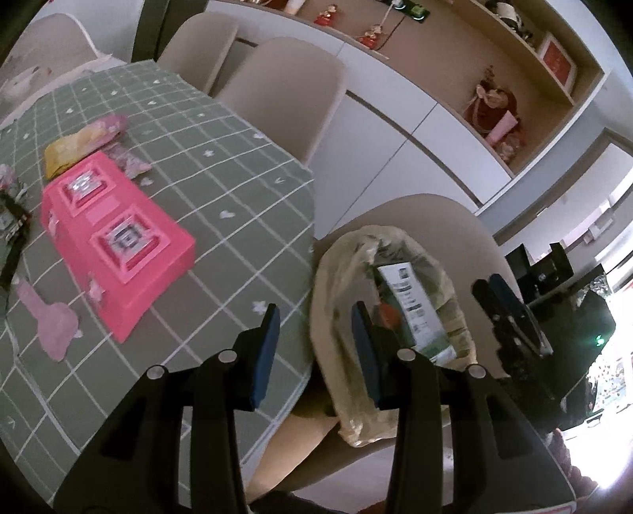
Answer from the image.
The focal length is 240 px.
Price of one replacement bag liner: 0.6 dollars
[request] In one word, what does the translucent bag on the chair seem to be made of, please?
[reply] Plastic
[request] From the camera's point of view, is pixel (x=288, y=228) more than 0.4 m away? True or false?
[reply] False.
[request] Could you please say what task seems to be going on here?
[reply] It looks like items are being tidied from the table into the bag on the chair.
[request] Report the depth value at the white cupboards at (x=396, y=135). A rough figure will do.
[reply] The white cupboards at (x=396, y=135) appears at a camera distance of 0.82 m.
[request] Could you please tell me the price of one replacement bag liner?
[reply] One replacement bag liner costs 0.6 dollars.
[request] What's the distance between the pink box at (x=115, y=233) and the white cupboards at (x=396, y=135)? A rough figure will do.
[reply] The distance of the pink box at (x=115, y=233) from the white cupboards at (x=396, y=135) is about 0.93 m.
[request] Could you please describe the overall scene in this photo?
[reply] A table with a green-grey checked cloth stands in a room, with a bright pink box and some wrapped packets on it. Beige chairs surround the table, and one of them holds an open plastic bag with packaging inside. Black gripper jaws reach in from the bottom, and white cupboards and a shelf with ornaments are in the background.
